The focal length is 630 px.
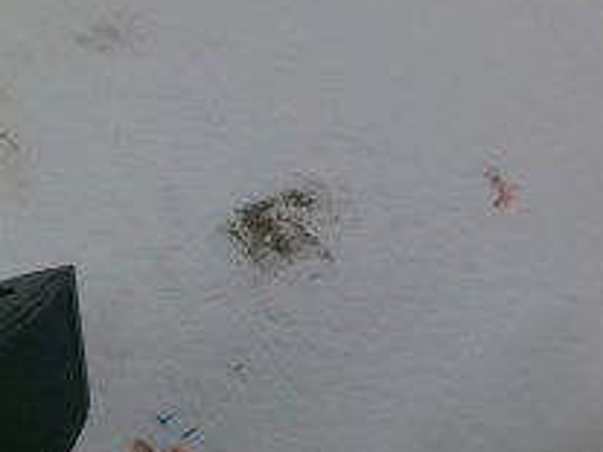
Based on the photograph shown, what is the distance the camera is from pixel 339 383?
0.395 ft

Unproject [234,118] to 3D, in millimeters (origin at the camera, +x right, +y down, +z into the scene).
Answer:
(-16, -26, 158)

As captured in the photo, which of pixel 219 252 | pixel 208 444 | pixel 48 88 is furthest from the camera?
pixel 48 88

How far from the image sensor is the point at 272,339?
0.407 feet

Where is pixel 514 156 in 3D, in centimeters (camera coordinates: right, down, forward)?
(5.4, -1.8, 16.2)

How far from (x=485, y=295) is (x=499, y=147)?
0.046 meters

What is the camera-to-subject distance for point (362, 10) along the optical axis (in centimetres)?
19.0

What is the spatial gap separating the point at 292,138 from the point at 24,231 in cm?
6.4

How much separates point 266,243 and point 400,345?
36mm

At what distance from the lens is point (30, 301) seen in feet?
0.261

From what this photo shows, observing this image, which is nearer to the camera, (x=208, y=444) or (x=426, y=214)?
(x=208, y=444)

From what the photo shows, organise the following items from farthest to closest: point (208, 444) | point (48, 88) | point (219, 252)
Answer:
point (48, 88)
point (219, 252)
point (208, 444)

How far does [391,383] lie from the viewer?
12.2cm

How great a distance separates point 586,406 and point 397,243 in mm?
51

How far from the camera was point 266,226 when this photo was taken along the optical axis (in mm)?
140

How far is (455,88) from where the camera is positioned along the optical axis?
0.571 feet

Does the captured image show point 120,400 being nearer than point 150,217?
Yes

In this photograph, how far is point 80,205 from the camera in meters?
0.137

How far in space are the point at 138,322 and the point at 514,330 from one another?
0.077m

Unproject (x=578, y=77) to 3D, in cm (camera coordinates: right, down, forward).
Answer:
(8.0, -4.3, 18.4)

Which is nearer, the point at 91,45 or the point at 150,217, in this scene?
the point at 150,217

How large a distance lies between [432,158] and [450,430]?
68 millimetres

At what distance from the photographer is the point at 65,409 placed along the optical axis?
0.086 meters
